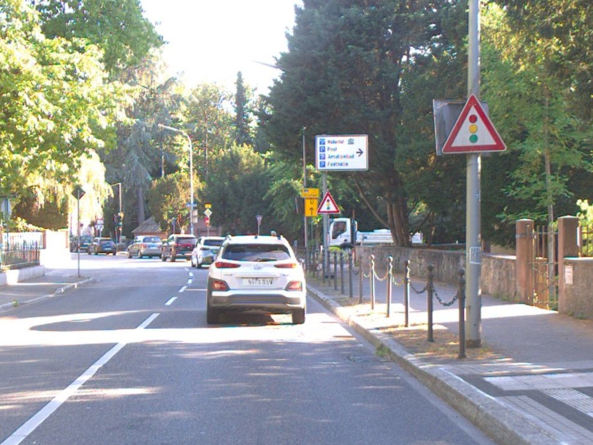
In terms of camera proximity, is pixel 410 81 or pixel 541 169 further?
pixel 410 81

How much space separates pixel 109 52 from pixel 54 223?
76.6ft

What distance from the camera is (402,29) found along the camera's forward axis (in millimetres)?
41280

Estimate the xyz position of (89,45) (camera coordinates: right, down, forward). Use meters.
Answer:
(-6.85, -5.58, 32.96)

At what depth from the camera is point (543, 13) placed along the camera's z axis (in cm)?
1596

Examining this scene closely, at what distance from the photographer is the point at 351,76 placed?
41.2m

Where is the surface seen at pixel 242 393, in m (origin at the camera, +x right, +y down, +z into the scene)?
(-0.54, 1.60, 9.76)

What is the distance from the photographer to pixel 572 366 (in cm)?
1044

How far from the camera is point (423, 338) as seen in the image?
1424 centimetres

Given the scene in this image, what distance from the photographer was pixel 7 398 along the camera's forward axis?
9344 millimetres

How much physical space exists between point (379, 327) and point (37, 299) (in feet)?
43.4

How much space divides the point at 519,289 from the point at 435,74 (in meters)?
18.5

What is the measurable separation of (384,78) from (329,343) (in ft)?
86.7

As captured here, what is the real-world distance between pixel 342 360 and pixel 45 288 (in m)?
19.8

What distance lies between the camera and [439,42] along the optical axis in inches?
1759

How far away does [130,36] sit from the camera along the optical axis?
37.2 metres

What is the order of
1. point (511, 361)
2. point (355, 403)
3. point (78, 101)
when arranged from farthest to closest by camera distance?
point (78, 101), point (511, 361), point (355, 403)

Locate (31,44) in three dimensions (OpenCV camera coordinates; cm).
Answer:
(-861, -552, 3234)

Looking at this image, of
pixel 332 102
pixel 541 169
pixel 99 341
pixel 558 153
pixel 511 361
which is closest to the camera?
pixel 511 361

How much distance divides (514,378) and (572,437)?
2743 millimetres

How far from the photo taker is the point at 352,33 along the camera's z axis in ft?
129

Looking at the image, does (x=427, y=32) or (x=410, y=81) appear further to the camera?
(x=427, y=32)

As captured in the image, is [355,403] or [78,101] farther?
[78,101]
